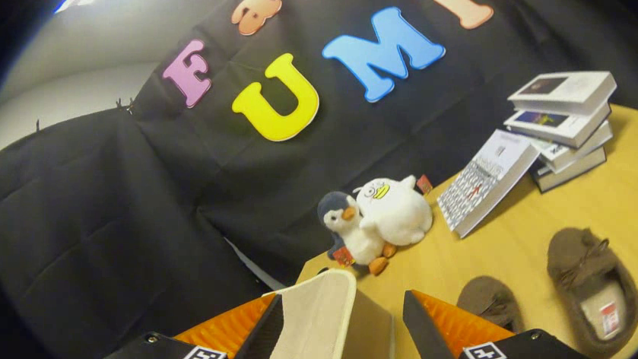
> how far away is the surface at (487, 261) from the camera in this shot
Somewhere near 12.8 inches.
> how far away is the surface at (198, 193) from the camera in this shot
Somewhere near 41.3 inches.
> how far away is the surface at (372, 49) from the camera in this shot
Somewhere near 28.9 inches.
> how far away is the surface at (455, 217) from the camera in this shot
Somewhere near 17.5 inches.
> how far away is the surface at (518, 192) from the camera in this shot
Somewhere near 15.7 inches.
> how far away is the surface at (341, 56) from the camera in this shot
Somewhere near 30.2 inches.
